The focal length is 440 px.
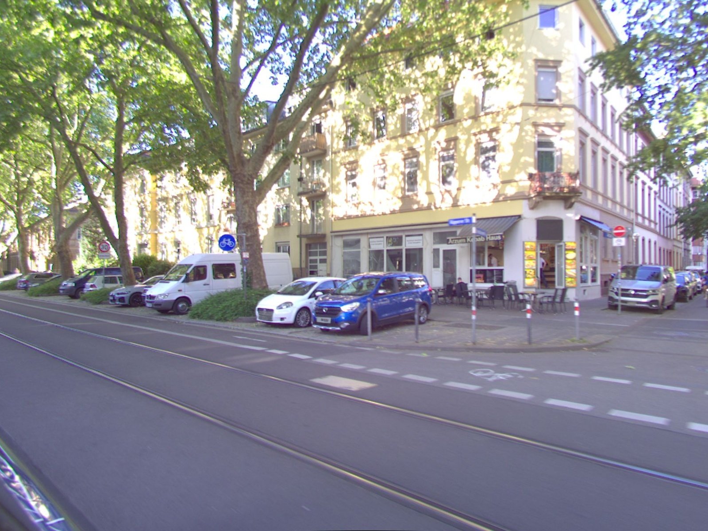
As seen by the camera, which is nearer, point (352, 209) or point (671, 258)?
point (352, 209)

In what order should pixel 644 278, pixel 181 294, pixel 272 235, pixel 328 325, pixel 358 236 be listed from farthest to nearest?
pixel 272 235 → pixel 358 236 → pixel 644 278 → pixel 181 294 → pixel 328 325

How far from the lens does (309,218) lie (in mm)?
31394

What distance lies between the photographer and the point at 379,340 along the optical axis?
12.0 metres

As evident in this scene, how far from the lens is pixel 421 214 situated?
24.7 metres

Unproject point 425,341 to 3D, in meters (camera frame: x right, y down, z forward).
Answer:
(1.77, 1.84, 10.90)

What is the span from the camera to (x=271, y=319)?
521 inches

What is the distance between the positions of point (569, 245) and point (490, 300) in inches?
179

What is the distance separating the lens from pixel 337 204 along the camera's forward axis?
96.7 ft

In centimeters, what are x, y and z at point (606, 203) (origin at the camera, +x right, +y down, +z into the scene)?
(1498, -357, 2567)

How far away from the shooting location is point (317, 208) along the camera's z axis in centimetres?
3118

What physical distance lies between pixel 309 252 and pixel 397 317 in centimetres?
1988

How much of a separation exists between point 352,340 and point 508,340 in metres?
3.97

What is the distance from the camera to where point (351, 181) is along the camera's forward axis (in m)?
31.1

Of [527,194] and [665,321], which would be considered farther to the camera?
[527,194]

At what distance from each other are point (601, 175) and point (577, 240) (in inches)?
254

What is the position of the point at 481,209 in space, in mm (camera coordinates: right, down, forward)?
(6514, -2779, 22314)

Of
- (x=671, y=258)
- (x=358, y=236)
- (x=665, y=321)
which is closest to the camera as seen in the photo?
(x=665, y=321)

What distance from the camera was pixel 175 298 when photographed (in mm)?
17573

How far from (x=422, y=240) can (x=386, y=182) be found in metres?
4.46

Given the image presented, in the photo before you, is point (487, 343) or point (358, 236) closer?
point (487, 343)

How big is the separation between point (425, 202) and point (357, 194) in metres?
5.26

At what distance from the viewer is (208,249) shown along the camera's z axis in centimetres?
4101
